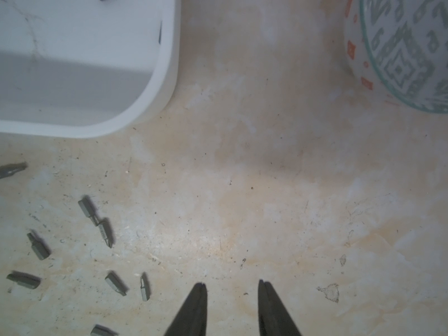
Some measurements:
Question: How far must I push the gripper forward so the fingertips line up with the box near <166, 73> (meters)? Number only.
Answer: 0.040

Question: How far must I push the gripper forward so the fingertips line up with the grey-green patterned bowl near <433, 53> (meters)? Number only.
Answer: 0.106

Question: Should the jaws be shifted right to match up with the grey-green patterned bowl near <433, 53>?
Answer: yes

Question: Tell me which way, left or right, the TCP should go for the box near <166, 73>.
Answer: left

